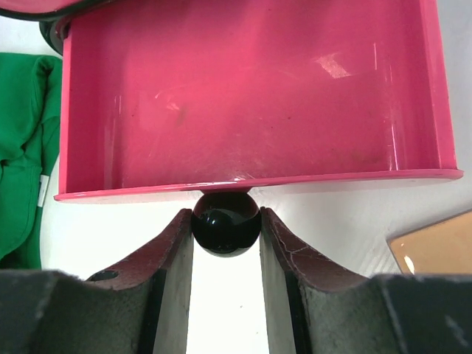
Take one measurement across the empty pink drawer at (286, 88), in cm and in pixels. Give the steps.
Actual size ≈ 17.2 cm
Edges: (62, 101), (446, 80)
Apparent size = √((446 − 62)² + (101 − 80)²) = 385 px
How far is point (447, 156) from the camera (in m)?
0.113
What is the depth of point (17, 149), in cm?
30.7
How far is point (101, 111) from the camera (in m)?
0.181
